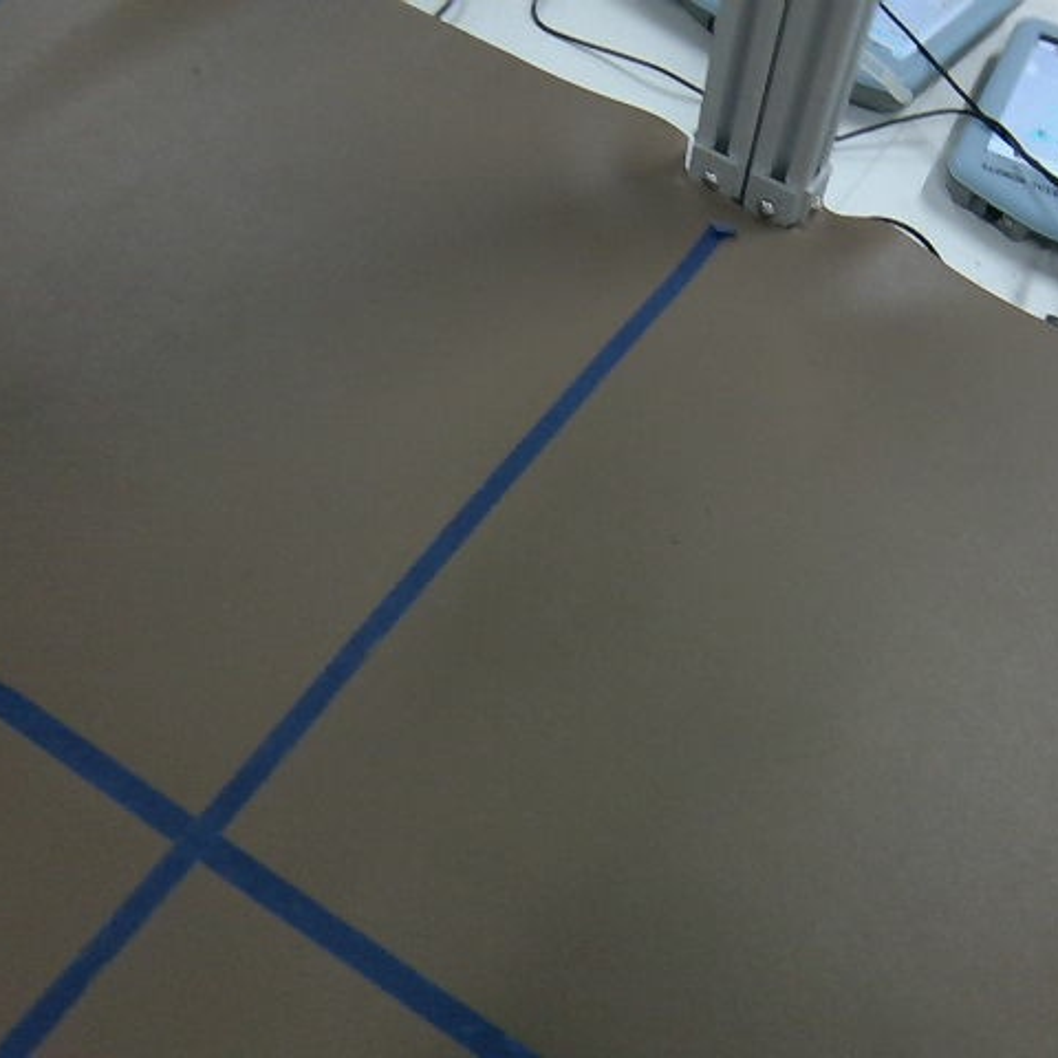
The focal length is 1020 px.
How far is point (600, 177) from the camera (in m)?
0.520
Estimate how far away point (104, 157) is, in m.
0.486
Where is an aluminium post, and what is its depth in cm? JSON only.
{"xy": [776, 109], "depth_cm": 46.6}
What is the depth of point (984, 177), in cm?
67.4
